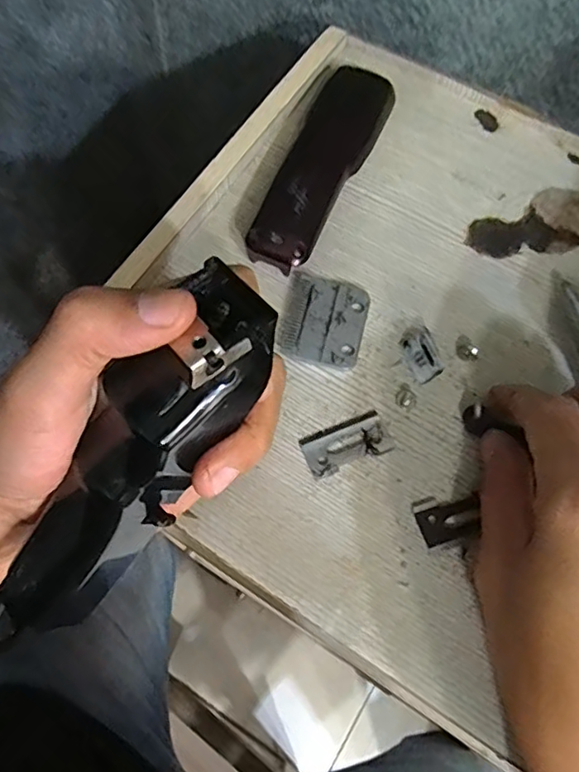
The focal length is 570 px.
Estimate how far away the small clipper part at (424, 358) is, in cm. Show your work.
Edge pixels: (409, 327), (432, 380)
Real size ≈ 2.8 cm
Apparent size = √((432 - 409)² + (380 - 327)²) = 58 px
Depth = focal length · real size / apparent size = 570 · 2.8 / 58 = 27.5 cm
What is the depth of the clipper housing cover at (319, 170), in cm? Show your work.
Edge pixels: (371, 71), (271, 264)
Real size ≈ 11.8 cm
Apparent size = √((371 - 271)² + (264 - 71)²) = 217 px
Depth = focal length · real size / apparent size = 570 · 11.8 / 217 = 31.0 cm
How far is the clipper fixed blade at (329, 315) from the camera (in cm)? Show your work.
Edge pixels: (336, 279), (315, 365)
Real size ≈ 4.4 cm
Apparent size = √((336 - 315)² + (365 - 279)²) = 89 px
Depth = focal length · real size / apparent size = 570 · 4.4 / 89 = 28.2 cm
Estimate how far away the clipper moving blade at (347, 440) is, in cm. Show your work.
Edge pixels: (305, 462), (386, 430)
Real size ≈ 4.0 cm
Apparent size = √((386 - 305)² + (462 - 430)²) = 87 px
Depth = focal length · real size / apparent size = 570 · 4.0 / 87 = 26.2 cm
